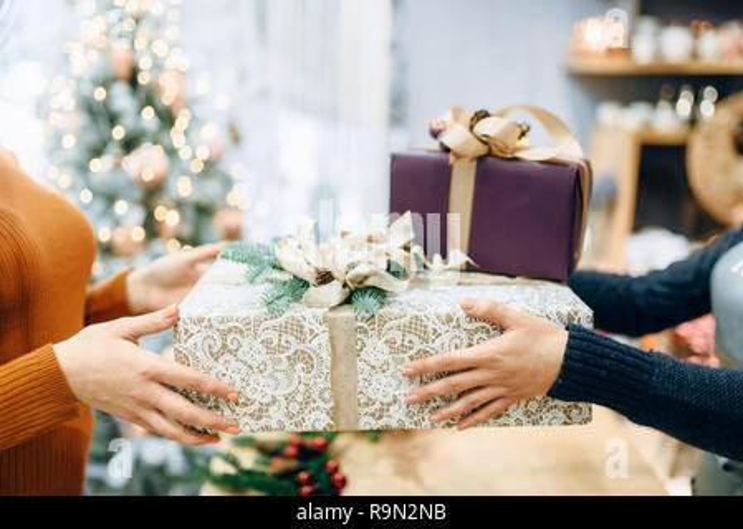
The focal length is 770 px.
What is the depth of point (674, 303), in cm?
81.7
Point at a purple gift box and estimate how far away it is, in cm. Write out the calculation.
Pixel: (500, 212)
Edge pixels: (391, 185), (583, 230)
Apparent span = √((583 − 391)² + (230 − 185)²) = 197 px
True span ≈ 18.3 cm
Distance from the camera = focal length × true span / apparent span = 770 × 18.3 / 197 = 71.5 cm
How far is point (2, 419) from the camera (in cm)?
62.2
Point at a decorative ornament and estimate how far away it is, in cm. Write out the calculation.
Pixel: (340, 266)
Edge pixels: (220, 257), (469, 260)
Apparent span = √((469 − 220)² + (260 − 257)²) = 249 px
True span ≈ 21.7 cm
Distance from the camera = focal length × true span / apparent span = 770 × 21.7 / 249 = 67.1 cm
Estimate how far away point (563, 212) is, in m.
0.69
